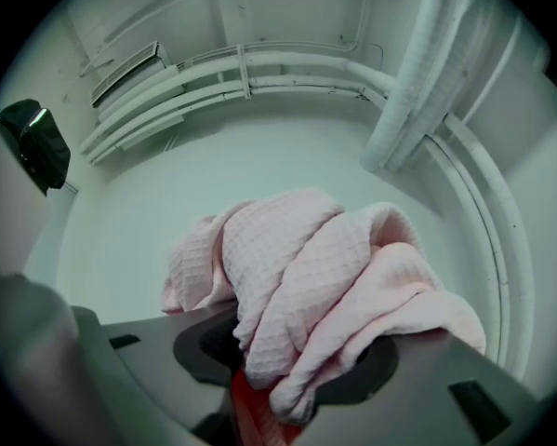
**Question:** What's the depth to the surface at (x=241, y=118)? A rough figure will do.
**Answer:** 75 cm or so.

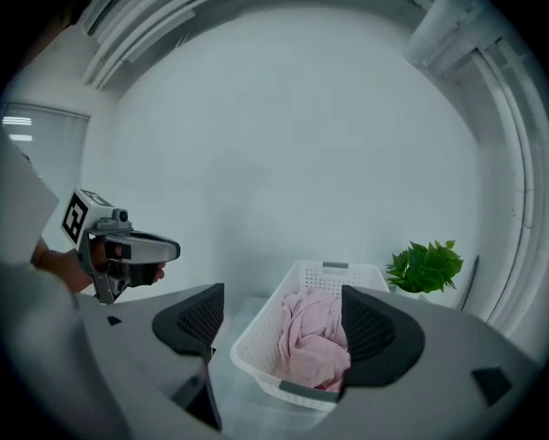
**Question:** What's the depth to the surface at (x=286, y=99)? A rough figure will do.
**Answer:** 45 cm or so.

